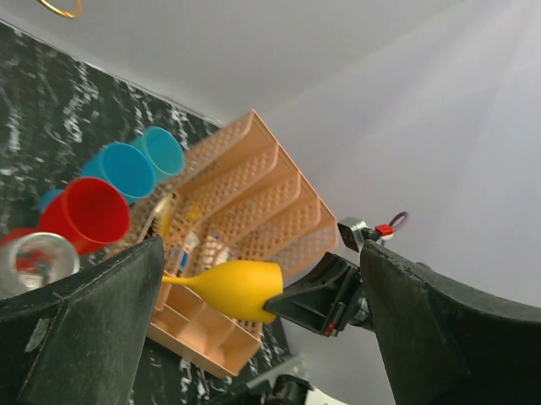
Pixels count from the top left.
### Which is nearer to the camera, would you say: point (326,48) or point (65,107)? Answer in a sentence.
Pretty sure it's point (65,107).

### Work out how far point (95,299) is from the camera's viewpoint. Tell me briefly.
About 3.5 inches.

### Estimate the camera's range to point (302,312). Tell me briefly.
Maybe 16.7 inches.

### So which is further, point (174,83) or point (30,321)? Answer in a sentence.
That's point (174,83).

